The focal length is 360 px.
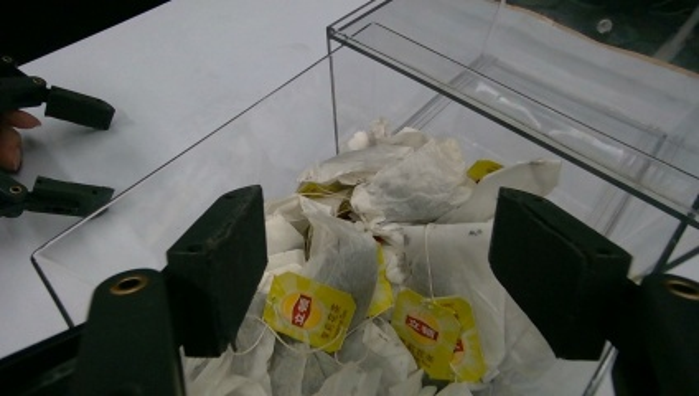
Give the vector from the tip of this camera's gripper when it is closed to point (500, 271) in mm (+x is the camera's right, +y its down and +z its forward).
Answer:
(31, 13, -18)

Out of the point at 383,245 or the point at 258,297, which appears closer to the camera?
the point at 258,297

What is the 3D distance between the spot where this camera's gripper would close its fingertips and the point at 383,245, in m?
0.057

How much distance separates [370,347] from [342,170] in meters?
0.079

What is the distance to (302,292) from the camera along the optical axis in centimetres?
13.4

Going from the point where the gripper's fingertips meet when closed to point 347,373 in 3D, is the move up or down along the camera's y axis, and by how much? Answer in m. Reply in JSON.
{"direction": "down", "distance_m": 0.052}

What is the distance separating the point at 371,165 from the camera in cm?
17.3

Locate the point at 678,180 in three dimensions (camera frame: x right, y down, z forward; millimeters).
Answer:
(100, -5, 108)

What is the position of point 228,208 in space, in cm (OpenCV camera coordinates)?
(-2.7, 0.3, 8.2)

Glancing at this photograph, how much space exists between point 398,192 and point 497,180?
0.144ft

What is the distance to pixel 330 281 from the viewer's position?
135 millimetres

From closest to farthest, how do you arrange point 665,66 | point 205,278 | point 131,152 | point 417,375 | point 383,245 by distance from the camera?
1. point 205,278
2. point 417,375
3. point 383,245
4. point 665,66
5. point 131,152

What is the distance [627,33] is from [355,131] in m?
0.194

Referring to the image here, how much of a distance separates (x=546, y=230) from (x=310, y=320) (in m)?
0.092

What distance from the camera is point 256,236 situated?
8.8cm

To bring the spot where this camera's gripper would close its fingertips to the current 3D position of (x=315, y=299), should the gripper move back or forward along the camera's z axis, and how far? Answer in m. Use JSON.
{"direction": "forward", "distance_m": 0.021}

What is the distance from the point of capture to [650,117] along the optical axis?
260 millimetres

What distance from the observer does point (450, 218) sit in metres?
0.149

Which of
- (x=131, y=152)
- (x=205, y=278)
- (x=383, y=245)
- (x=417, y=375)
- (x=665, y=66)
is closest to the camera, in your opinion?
(x=205, y=278)

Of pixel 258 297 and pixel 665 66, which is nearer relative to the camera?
pixel 258 297

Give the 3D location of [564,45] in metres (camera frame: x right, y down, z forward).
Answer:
(0.163, -0.115, 0.269)

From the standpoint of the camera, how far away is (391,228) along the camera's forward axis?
0.161m

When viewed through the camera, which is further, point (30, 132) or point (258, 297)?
point (30, 132)

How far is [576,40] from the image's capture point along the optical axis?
0.261m

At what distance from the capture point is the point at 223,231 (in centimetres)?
7.1

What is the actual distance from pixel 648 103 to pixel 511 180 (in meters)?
0.204

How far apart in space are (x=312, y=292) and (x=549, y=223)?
0.085 meters
